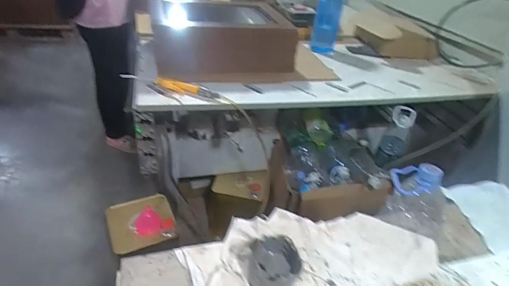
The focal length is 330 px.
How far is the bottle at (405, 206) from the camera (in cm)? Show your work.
Opposite edges: (428, 163), (405, 229)
Physical size ≈ 11.8 cm
Size in pixels = √((428 − 405)² + (229 − 163)²) = 70 px
Depth = focal length × physical size ÷ size in pixels = 330 × 11.8 ÷ 70 = 55.6 cm
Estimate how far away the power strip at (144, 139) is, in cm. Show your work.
Opposite edges: (143, 112), (148, 175)
Physical size ≈ 19.1 cm
Size in pixels = √((148 − 143)² + (175 − 112)²) = 63 px
Depth = focal length × physical size ÷ size in pixels = 330 × 19.1 ÷ 63 = 100.0 cm
